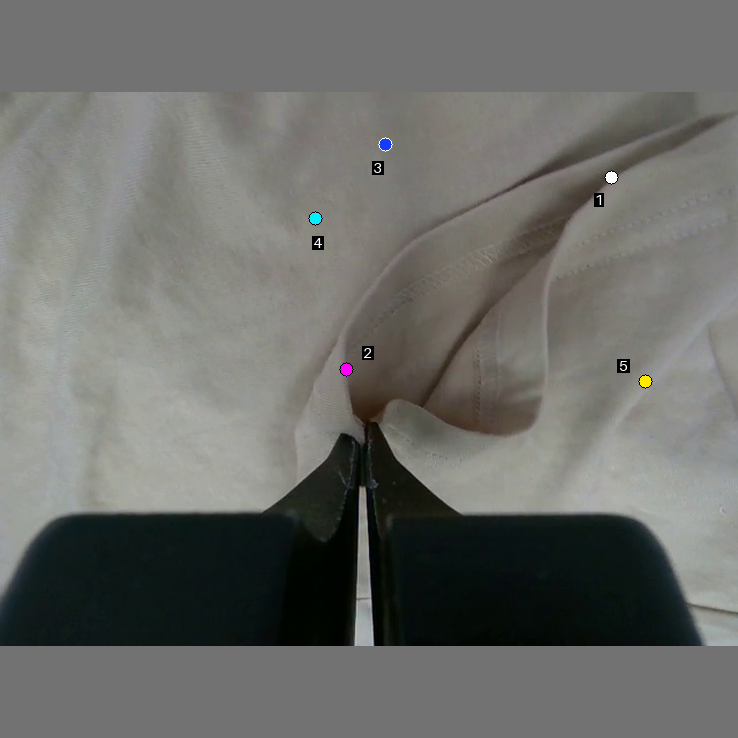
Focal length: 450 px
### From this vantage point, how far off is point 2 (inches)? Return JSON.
{"result_in": 5.9}

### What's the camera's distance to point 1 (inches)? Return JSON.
{"result_in": 4.8}

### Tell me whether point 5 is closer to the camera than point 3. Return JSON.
{"result": false}

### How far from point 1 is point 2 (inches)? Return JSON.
{"result_in": 3.7}

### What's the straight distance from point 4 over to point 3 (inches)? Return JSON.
{"result_in": 1.1}

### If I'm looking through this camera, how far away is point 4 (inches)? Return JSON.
{"result_in": 5.3}

